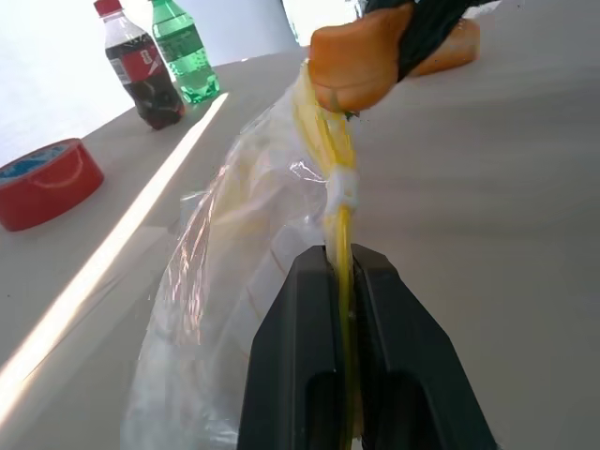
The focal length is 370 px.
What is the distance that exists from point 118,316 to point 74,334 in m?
0.028

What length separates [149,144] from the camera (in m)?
0.471

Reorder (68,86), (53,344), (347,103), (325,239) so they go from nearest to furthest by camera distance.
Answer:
(325,239) → (347,103) → (53,344) → (68,86)

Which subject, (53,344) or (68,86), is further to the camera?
(68,86)

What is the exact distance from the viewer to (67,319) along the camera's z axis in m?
0.225

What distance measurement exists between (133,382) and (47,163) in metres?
0.298

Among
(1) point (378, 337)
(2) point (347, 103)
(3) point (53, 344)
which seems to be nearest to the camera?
(1) point (378, 337)

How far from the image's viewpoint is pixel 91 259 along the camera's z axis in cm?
27.6

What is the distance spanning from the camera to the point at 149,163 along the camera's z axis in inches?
16.29

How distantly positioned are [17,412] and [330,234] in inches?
7.47

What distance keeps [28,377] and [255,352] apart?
0.645ft

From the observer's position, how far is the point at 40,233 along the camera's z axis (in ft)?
1.144

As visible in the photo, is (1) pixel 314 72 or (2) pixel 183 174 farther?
(2) pixel 183 174

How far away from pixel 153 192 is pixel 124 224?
4.8 centimetres

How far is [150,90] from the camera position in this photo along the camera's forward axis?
473 mm

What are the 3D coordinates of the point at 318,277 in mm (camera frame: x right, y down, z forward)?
(4, 11, 74)

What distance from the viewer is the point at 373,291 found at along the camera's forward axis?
2.81 inches

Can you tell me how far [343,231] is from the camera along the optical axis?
87 mm

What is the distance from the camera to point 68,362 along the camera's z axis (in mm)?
193

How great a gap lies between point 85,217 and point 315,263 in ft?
1.107

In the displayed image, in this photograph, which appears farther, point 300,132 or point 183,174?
point 183,174

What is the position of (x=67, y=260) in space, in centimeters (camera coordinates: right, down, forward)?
(-18.3, 2.9, 28.7)

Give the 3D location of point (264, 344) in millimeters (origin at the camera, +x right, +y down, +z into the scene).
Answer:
(-6, 21, 65)
